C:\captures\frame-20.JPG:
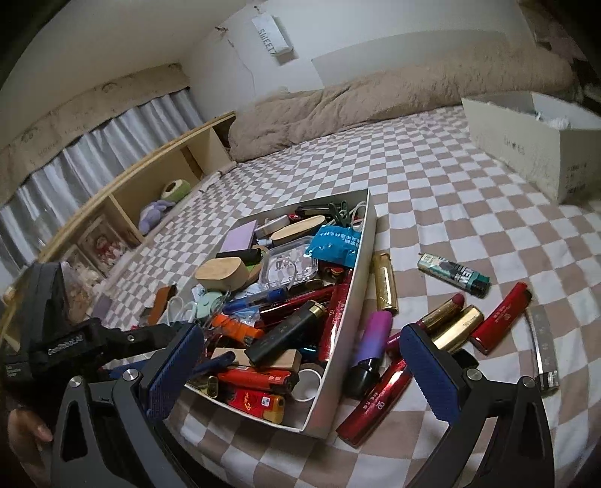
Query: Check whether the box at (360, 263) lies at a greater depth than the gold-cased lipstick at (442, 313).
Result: Yes
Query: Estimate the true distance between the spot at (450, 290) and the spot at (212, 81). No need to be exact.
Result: My estimate is 171 cm.
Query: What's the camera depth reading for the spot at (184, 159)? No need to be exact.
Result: I'd estimate 118 cm.
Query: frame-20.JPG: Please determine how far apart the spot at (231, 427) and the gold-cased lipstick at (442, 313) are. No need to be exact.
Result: Around 22 cm.
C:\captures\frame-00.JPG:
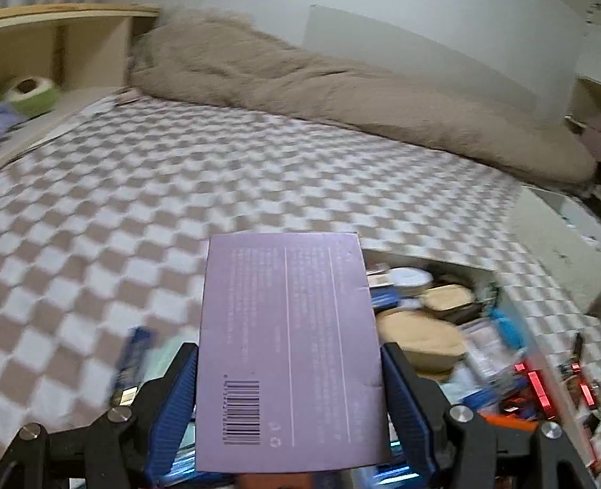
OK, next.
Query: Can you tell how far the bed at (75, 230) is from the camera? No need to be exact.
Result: Somewhere near 35 cm.
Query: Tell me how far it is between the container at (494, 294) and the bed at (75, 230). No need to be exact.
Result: About 54 cm apart.
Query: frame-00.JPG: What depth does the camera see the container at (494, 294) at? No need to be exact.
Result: Close to 37 cm.
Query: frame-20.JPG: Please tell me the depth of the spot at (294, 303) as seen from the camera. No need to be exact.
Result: Somewhere near 22 cm.
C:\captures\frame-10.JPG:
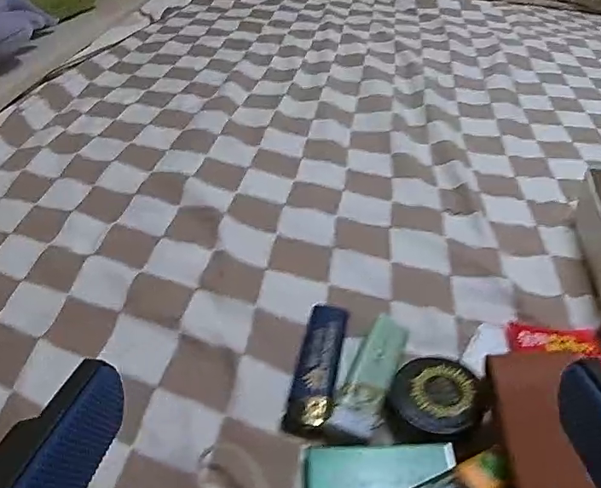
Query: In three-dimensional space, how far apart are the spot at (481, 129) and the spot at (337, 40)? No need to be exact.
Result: 27 cm
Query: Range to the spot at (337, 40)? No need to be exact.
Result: Maybe 68 cm.
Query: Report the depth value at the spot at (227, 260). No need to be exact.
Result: About 34 cm from the camera.
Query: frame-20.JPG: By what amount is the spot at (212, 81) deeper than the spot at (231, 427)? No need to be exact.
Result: About 95 cm further away.
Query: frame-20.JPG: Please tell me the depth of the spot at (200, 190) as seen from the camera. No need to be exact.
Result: The spot at (200, 190) sits about 98 cm away.
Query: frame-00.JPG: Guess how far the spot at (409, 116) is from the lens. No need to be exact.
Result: 100 cm or so.
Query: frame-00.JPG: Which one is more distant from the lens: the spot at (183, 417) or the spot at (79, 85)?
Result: The spot at (79, 85).
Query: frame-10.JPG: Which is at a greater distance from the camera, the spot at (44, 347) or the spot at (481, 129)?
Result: The spot at (481, 129) is more distant.
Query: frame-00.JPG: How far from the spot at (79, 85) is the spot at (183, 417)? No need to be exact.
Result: Straight line: 117 cm.
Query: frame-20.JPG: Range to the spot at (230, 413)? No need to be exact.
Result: I'd estimate 19 cm.
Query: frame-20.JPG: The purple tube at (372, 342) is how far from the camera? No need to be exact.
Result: About 18 cm.
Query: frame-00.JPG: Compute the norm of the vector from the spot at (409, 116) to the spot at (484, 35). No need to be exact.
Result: About 68 cm.
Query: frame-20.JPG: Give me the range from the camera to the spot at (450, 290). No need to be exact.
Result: It's roughly 19 cm from the lens.
